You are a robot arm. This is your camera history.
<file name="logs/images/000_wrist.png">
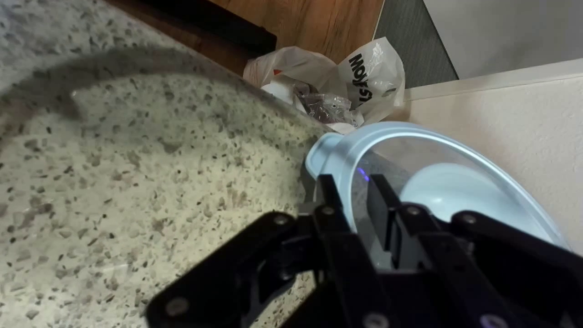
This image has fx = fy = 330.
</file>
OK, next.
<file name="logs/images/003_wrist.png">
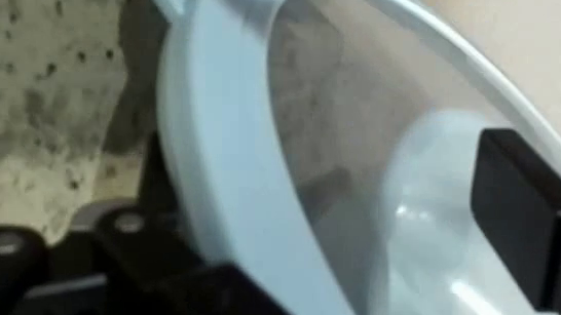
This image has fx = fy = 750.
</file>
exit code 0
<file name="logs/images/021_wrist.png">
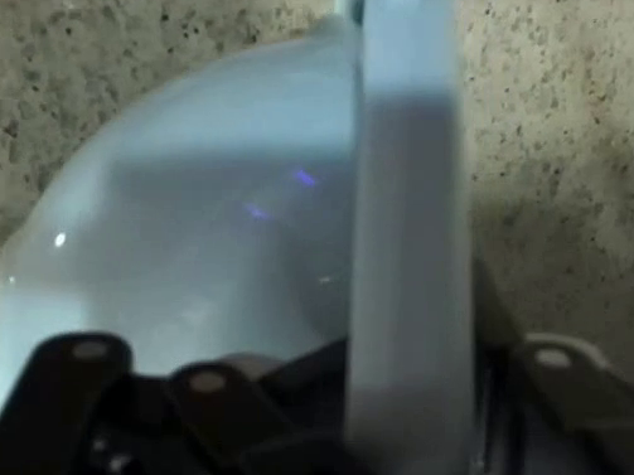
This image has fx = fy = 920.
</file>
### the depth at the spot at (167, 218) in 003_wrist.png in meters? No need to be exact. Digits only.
0.13

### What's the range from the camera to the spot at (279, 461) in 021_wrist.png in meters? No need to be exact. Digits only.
0.10

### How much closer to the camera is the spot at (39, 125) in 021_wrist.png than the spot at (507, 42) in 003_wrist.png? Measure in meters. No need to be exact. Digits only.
0.50

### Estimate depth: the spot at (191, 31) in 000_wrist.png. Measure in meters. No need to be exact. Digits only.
1.02

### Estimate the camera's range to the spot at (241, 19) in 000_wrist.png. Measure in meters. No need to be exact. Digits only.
1.00

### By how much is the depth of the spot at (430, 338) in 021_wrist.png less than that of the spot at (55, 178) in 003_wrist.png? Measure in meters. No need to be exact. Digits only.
0.03

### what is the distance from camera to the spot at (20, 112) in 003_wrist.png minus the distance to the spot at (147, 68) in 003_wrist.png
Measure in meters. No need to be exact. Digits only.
-0.03

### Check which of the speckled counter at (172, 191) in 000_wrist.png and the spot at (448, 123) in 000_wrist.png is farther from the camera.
spot at (448, 123) in 000_wrist.png

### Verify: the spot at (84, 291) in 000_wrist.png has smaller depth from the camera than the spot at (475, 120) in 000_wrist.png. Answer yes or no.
Yes.

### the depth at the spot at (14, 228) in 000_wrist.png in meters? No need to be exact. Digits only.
0.13

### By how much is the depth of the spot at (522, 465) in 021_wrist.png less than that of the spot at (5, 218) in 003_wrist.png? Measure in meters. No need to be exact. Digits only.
0.03

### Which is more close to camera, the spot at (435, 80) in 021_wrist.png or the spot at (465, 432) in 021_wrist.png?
spot at (465, 432) in 021_wrist.png

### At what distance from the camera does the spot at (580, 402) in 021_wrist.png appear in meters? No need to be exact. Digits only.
0.12

